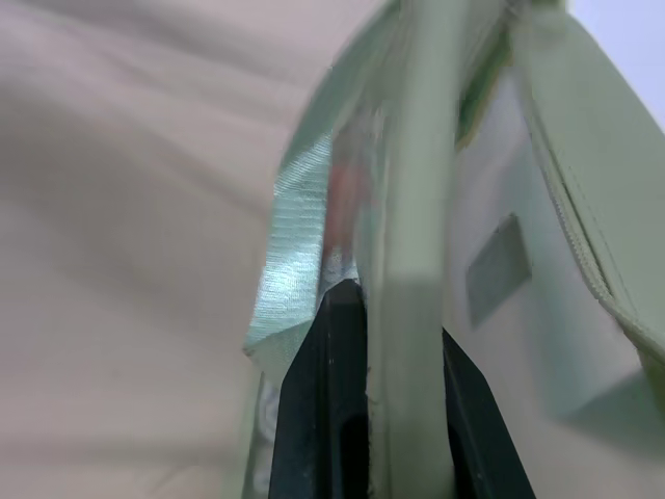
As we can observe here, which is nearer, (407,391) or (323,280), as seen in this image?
(407,391)

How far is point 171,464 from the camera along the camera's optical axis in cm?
16.3

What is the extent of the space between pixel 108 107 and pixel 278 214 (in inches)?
7.60

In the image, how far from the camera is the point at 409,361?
64 mm

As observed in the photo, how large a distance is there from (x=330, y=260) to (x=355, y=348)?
0.059 m

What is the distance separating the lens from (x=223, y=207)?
9.77 inches

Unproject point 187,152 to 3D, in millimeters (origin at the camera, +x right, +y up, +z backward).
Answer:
(-90, 63, -264)

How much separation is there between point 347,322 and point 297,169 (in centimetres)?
8.7

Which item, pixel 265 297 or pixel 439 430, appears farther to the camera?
pixel 265 297

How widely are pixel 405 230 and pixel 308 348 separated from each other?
1.05 inches

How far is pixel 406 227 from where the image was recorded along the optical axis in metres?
0.067

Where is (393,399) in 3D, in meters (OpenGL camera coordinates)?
(0.010, -0.023, -0.062)

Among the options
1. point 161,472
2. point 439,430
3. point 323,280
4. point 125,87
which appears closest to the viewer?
point 439,430

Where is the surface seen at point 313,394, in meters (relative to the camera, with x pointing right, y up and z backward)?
(-0.002, -0.022, -0.064)

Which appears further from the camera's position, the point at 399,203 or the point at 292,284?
the point at 292,284

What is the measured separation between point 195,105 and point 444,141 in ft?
0.873

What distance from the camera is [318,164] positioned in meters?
0.141

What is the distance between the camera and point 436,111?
70 mm

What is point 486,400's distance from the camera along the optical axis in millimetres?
65

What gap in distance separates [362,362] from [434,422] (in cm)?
1.4

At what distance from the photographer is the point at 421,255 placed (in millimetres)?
65

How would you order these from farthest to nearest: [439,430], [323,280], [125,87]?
[125,87] → [323,280] → [439,430]

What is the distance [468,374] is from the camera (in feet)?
0.220
